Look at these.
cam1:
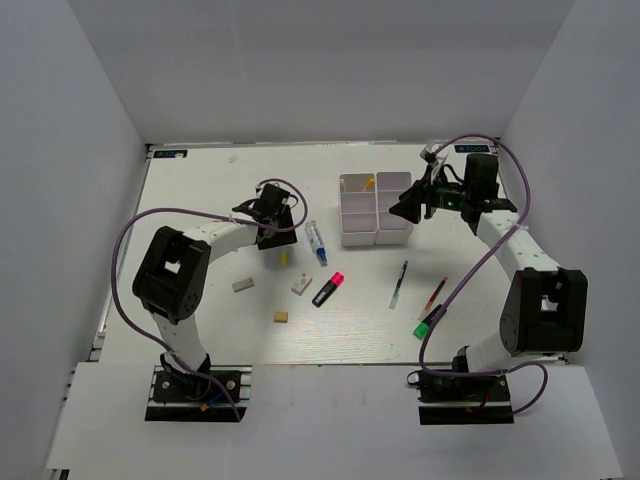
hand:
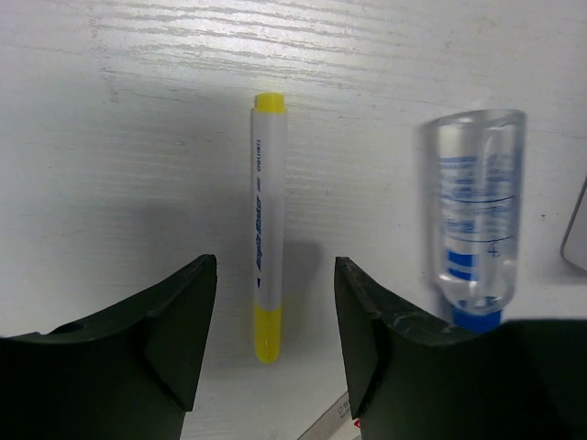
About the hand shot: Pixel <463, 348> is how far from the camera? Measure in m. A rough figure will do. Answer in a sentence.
Judging by eye, pixel <463, 348> is 0.04m from the camera.
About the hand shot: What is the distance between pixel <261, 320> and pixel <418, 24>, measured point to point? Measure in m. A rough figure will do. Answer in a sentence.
Measured point to point, pixel <261, 320> and pixel <418, 24> are 0.14m apart.
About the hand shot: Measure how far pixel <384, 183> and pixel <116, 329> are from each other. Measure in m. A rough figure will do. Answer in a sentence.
Measured point to point, pixel <384, 183> and pixel <116, 329> are 0.13m apart.
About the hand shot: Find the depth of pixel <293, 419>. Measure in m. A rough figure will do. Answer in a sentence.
The camera is separated from pixel <293, 419> by 0.20m.
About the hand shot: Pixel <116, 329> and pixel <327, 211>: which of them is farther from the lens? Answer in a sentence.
Of pixel <116, 329> and pixel <327, 211>, the one sitting further away is pixel <327, 211>.
